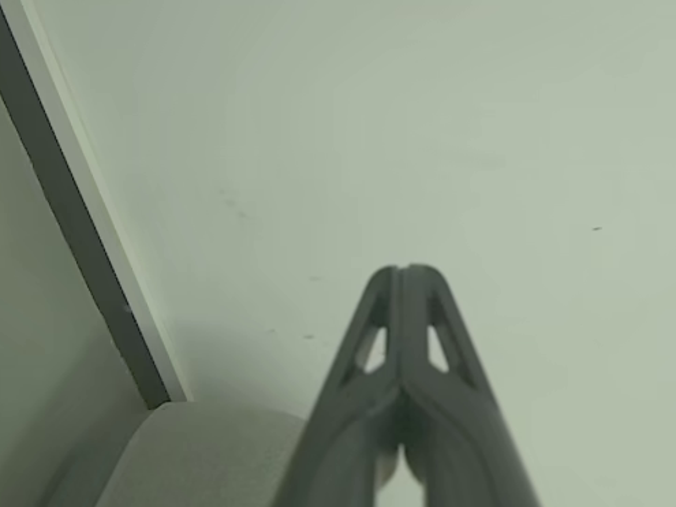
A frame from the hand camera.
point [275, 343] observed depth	32 inches
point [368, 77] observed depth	25 inches
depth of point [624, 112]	24 inches
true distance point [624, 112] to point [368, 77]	10 inches
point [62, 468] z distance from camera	31 inches
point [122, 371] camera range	35 inches
